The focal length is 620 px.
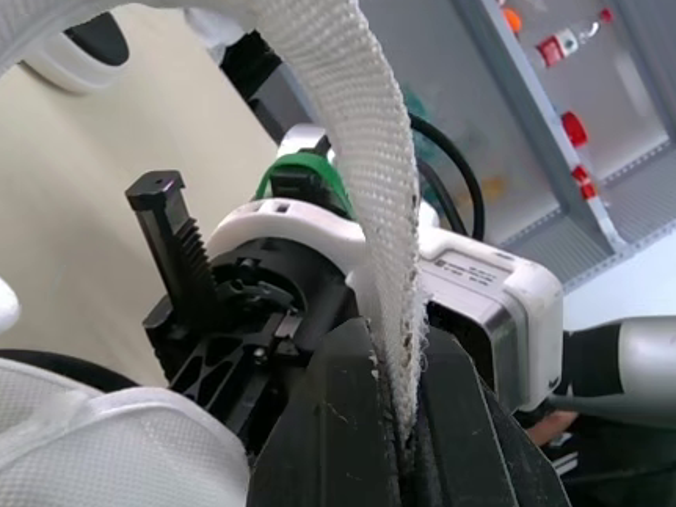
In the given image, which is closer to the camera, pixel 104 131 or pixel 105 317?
pixel 105 317

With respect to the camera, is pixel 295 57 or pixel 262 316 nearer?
pixel 295 57

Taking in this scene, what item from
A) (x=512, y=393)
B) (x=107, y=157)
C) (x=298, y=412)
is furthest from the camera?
(x=107, y=157)

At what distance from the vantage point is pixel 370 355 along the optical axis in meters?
0.072

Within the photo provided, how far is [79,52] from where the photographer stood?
0.272m

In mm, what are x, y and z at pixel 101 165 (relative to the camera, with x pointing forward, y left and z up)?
(275, 106, 39)

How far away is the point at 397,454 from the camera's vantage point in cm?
6.7

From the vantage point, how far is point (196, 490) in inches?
4.27

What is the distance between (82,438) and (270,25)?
0.069 meters

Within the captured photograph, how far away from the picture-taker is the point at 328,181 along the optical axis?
19.9cm

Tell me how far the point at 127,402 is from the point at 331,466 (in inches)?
2.47

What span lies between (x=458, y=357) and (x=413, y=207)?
0.064ft

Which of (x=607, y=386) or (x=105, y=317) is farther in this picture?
(x=607, y=386)

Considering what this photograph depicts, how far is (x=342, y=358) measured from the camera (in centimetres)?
7.2

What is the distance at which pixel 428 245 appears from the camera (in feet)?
0.570

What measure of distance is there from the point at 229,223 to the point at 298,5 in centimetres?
12.9

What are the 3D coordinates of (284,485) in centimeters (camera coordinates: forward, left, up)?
(6.0, 0.5, -2.3)

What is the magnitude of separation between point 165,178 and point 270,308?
0.045 meters

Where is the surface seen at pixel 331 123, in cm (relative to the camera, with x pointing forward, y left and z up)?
(7.0, 0.1, 1.4)

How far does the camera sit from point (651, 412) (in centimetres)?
32.7

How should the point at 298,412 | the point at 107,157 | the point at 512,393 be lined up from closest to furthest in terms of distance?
the point at 298,412, the point at 512,393, the point at 107,157

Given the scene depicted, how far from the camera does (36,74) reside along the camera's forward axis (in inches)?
10.48
